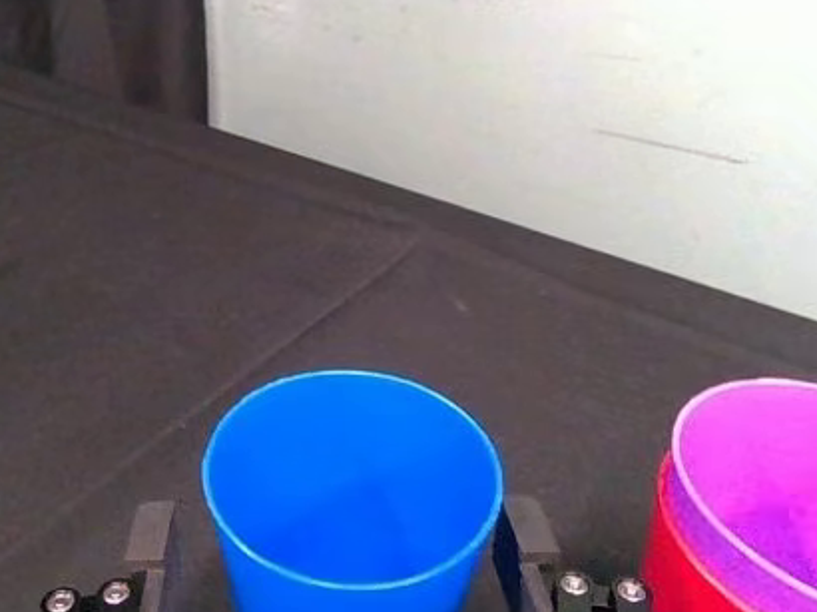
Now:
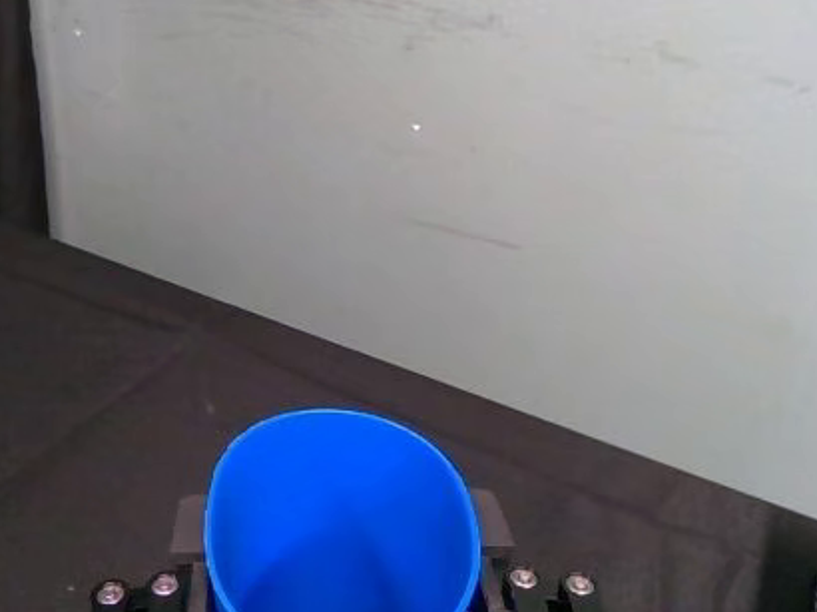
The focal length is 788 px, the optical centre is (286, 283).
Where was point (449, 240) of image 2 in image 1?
[659, 155]
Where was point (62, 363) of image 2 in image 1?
[291, 257]
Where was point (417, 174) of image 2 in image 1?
[627, 81]
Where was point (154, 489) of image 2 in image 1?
hidden
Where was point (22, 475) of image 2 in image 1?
[275, 363]
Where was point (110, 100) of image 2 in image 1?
[279, 13]
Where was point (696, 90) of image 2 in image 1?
out of view
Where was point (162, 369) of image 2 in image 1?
[398, 265]
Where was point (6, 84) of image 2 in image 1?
out of view
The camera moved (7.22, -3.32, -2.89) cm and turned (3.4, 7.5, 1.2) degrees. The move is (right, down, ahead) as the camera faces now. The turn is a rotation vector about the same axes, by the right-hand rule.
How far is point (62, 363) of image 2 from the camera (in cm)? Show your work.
In image 1: (291, 257)
Lens distortion: small
With the camera's turn undone = (291, 257) rotated by (-3.4, -7.5, -1.2) degrees = (187, 305)
Parallax in x = 187 - 62 = 125 px
Pixels from centre = 187 - 286 = -99 px
Depth = (focal length * move right - pixels from centre * move ahead) / parallax = (788 * 7.22 - (-99) * (-2.89)) / 125 = (5689.36 - 286.11) / 125 = 5403.25 / 125 = 43.2 cm
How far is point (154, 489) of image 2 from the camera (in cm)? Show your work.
In image 1: hidden, so can't triangulate
Depth by eye ~ 35.1 cm
